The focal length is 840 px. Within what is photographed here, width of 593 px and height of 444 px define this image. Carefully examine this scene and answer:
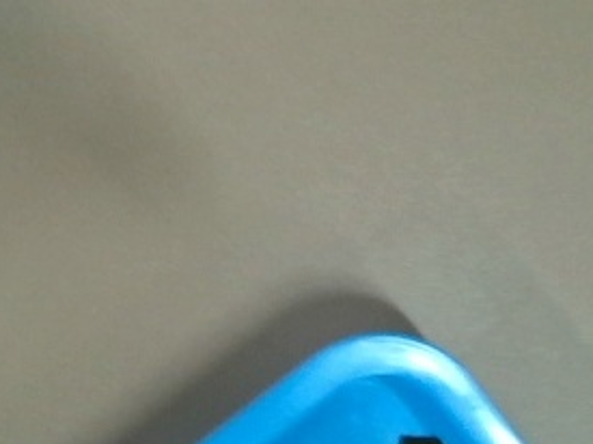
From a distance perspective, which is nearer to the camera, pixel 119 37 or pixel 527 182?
pixel 119 37

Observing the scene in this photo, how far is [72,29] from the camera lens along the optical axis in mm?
280

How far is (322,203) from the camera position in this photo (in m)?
0.301

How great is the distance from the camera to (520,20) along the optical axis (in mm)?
301

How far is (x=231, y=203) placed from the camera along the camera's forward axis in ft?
0.974

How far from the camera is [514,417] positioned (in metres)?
0.323

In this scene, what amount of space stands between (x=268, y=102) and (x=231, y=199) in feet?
0.120

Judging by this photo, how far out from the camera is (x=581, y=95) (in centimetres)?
30.8

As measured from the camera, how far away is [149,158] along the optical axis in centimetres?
29.0

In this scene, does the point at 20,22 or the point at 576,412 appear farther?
the point at 576,412

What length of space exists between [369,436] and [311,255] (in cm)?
7.0

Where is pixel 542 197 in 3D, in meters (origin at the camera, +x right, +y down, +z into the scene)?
(0.087, -0.010, 0.312)

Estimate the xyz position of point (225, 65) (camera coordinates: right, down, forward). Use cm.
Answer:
(-2.5, -5.5, 28.9)

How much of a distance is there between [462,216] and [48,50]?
0.158 metres

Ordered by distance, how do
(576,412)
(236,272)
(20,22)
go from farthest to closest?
(576,412) → (236,272) → (20,22)

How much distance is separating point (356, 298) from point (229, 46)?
0.332 feet

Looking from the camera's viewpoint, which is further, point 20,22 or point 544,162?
point 544,162

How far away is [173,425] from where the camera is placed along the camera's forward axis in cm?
30.6

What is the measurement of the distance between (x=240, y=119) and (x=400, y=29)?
65 millimetres

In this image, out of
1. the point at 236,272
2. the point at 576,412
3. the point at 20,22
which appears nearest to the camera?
the point at 20,22

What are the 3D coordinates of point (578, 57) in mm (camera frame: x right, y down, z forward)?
(100, -59, 306)

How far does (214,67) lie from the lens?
11.37 inches
